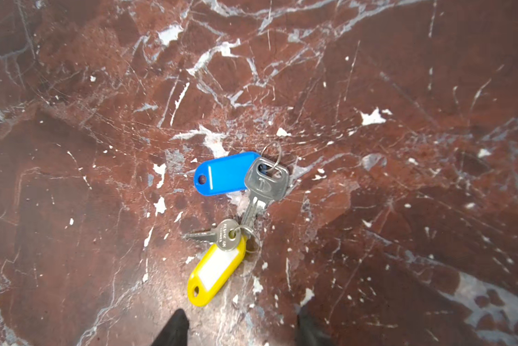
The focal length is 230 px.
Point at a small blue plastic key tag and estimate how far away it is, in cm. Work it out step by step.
Location: (220, 175)
Edge pixels: (224, 156), (231, 191)
Apparent size = √((231 - 224)² + (191 - 156)²) = 36 px
Physical size ≈ 2.2 cm
Depth = focal length × physical size / apparent size = 230 × 2.2 / 36 = 14.1 cm
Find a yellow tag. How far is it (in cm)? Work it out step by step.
Location: (220, 261)
Edge pixels: (202, 258), (228, 277)
Apparent size = √((228 - 202)² + (277 - 258)²) = 32 px
Physical size ≈ 2.0 cm
Depth = focal length × physical size / apparent size = 230 × 2.0 / 32 = 14.4 cm
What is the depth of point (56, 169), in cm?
20.1
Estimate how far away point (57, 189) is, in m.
0.197
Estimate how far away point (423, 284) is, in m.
0.114
